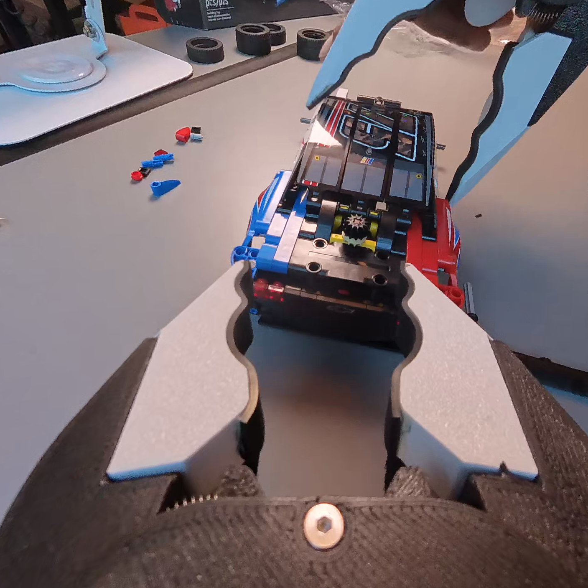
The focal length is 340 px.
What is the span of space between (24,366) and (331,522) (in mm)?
190

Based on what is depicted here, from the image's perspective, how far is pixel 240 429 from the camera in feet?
0.230

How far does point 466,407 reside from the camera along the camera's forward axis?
2.74 inches

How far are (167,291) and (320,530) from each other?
0.181m

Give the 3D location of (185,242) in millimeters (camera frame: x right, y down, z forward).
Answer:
(-72, -35, 236)

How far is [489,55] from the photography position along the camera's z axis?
0.467 m

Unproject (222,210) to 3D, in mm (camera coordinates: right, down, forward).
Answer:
(-52, -61, 256)

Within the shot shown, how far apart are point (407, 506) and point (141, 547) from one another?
0.039 m

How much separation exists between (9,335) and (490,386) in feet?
0.742

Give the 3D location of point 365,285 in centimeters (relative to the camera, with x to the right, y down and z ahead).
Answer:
(3.4, -0.4, 15.4)

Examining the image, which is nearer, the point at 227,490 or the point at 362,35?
the point at 227,490

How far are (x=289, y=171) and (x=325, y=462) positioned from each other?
15.8cm

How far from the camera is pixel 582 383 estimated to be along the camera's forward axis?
16.7 cm

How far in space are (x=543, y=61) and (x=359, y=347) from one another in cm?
17.7

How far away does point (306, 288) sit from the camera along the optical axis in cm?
16.3

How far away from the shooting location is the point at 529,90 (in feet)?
0.557

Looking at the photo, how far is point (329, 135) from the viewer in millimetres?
197

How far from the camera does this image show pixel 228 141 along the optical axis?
0.314m

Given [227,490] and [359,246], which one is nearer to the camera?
[227,490]

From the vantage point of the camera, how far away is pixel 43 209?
25.2 cm
